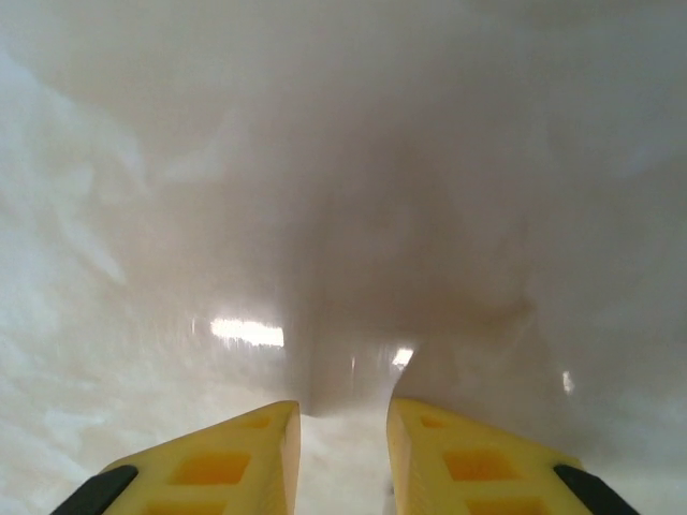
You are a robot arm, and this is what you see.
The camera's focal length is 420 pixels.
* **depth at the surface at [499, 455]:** 6.9 cm
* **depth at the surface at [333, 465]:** 10.2 cm
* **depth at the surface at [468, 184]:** 6.9 cm
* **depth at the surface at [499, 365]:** 8.0 cm
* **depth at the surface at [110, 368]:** 10.9 cm
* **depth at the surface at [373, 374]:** 8.8 cm
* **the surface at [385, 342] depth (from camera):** 8.5 cm
